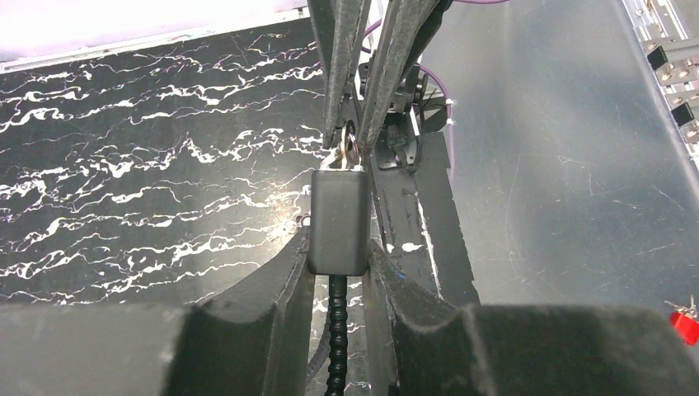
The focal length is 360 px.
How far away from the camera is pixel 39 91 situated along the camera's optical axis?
65.1cm

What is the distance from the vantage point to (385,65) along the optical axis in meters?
0.11

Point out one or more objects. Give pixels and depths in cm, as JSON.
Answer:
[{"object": "key", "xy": [348, 148], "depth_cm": 12.1}, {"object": "lock", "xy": [338, 218], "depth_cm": 10.2}]

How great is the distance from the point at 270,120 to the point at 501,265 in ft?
1.44

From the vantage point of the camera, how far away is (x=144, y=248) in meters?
0.56

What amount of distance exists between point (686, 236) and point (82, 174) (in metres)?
0.97

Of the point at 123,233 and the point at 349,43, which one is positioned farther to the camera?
the point at 123,233

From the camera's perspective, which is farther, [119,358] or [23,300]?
[23,300]

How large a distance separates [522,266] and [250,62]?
0.57 metres

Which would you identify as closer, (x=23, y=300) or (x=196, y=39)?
(x=23, y=300)

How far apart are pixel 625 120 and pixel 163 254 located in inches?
30.85

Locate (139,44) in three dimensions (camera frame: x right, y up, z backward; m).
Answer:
(-0.384, 0.295, -0.667)

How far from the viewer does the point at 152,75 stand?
64.8cm

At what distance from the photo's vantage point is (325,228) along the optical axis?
102 millimetres

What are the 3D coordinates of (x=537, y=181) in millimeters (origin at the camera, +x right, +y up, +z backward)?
(309, 32, -564)

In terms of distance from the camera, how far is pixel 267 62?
2.111 ft

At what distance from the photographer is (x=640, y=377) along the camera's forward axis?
0.03m

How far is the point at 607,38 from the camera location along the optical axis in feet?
2.06
